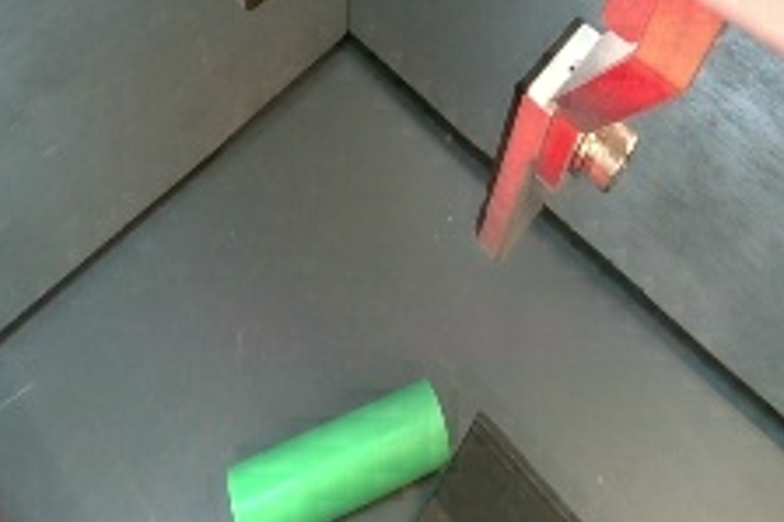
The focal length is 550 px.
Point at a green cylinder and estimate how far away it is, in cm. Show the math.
Location: (337, 471)
Edges: (233, 518), (443, 415)
Size in the image = √((443 − 233)² + (518 − 415)²) = 234 px
Actual size ≈ 10.0 cm
Depth = focal length × actual size ÷ size in the image = 550 × 10.0 ÷ 234 = 23.5 cm
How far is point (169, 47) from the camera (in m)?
0.338
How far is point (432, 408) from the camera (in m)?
0.255
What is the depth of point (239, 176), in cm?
35.7
